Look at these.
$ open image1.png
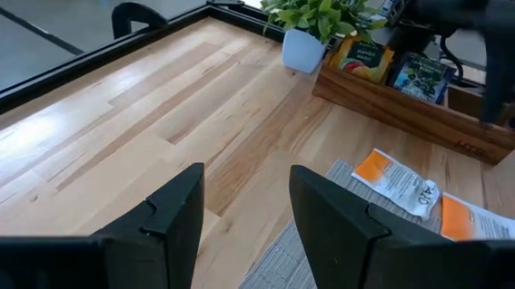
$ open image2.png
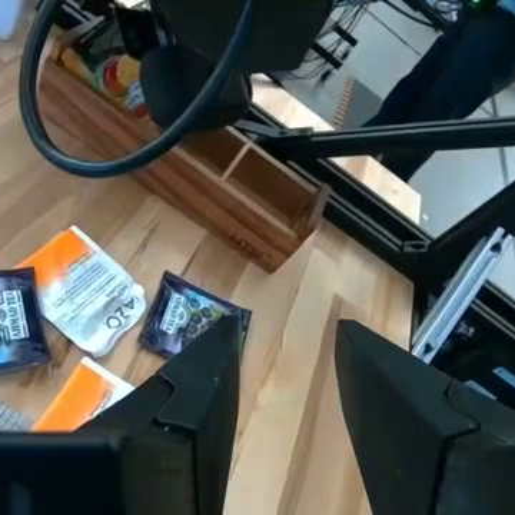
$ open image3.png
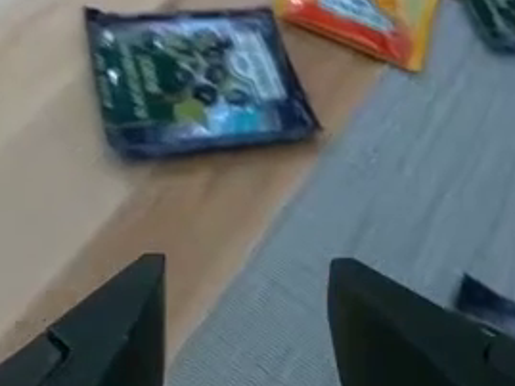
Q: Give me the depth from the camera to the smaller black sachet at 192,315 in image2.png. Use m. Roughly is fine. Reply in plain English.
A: The depth is 0.34 metres.
